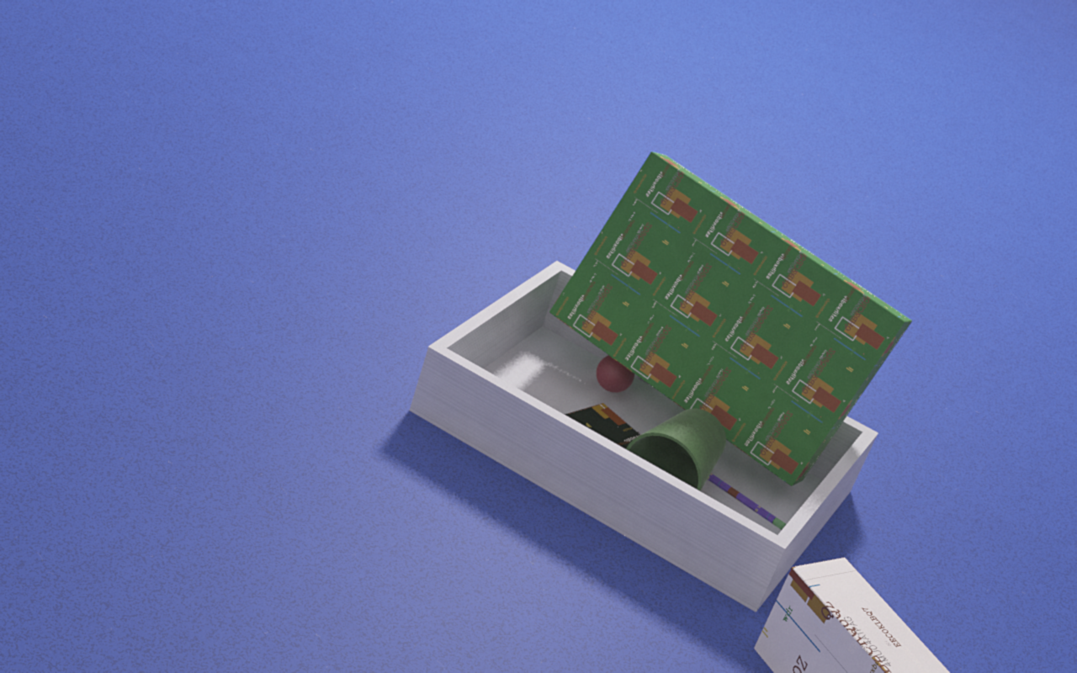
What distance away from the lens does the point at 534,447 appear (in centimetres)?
161.5

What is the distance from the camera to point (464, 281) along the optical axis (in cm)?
190.6

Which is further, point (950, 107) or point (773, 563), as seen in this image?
point (950, 107)

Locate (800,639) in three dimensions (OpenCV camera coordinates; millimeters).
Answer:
(220, 255, 1465)

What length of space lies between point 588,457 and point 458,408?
13.8 centimetres

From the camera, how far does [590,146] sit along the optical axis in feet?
7.524

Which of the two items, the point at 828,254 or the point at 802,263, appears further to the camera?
the point at 828,254

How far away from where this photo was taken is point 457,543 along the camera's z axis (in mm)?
1522

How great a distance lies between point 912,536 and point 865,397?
0.245 m

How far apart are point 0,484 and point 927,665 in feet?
2.512

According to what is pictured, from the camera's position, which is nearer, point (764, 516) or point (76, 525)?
point (76, 525)

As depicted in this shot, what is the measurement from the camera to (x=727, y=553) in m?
1.554

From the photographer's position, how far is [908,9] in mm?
3187

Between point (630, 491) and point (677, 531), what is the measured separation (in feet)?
0.181

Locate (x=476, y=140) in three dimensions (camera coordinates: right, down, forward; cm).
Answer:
(-7.8, -24.8, 221.1)

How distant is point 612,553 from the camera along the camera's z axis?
1574mm

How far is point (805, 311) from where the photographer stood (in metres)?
1.678

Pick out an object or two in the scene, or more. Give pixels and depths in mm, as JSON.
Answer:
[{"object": "ball", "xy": [613, 375], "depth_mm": 1771}, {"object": "cup", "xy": [692, 436], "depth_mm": 1625}]
